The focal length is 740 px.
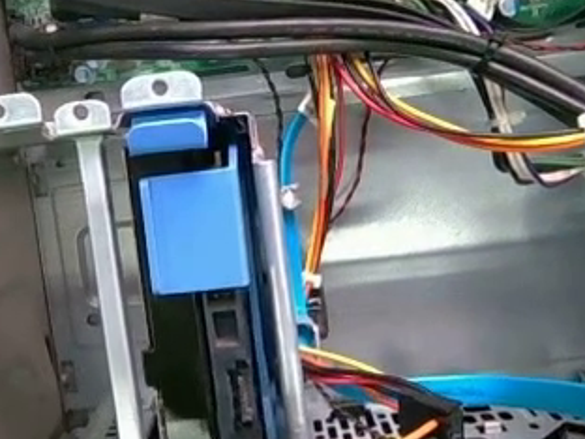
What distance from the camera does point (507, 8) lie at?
288 mm

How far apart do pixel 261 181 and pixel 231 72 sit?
141 millimetres

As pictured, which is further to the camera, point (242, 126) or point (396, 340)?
point (396, 340)

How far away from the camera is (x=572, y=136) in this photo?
217 mm

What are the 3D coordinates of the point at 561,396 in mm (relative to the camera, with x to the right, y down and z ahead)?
(66, 44, 192)

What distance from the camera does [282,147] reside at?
0.249 meters

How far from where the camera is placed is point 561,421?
0.298 metres

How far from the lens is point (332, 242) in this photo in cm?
32.2

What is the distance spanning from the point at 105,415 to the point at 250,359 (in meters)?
0.153

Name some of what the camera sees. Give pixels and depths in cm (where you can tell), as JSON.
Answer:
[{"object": "disk", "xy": [218, 353], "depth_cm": 16.8}, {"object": "blue data cable", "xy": [527, 396]}]

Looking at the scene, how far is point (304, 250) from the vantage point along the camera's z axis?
12.19 inches

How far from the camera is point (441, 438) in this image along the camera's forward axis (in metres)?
0.175

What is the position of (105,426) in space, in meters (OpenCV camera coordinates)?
(-0.073, 0.081, 0.286)

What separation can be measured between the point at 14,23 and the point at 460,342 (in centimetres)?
22.8

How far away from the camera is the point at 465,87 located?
0.314 m

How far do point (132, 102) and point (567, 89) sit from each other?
0.139 metres

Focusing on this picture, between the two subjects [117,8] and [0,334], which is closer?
[117,8]

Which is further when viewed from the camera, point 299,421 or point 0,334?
point 0,334
